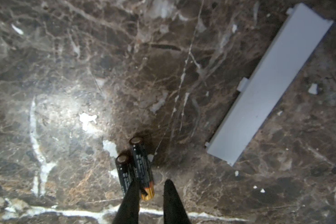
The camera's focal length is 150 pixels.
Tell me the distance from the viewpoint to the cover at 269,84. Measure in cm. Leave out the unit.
9.4
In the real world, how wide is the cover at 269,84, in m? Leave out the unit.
0.025
